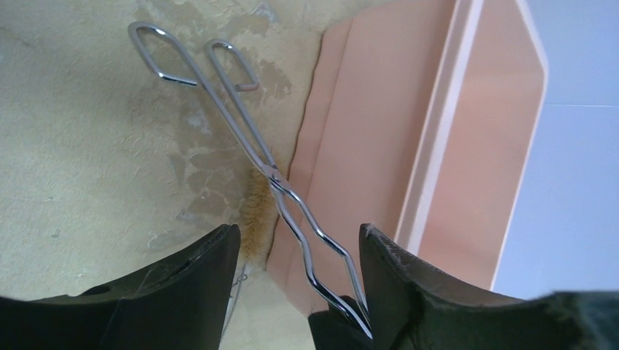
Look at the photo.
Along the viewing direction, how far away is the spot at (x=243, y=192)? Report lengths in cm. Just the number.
26.2

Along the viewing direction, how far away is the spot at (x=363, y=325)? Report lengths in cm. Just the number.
14.4

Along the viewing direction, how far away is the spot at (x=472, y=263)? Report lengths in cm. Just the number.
33.4

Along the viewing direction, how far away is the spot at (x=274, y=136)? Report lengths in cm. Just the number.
27.3

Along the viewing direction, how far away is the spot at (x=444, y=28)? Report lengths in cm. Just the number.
17.8

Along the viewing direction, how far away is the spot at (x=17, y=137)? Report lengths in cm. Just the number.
16.0

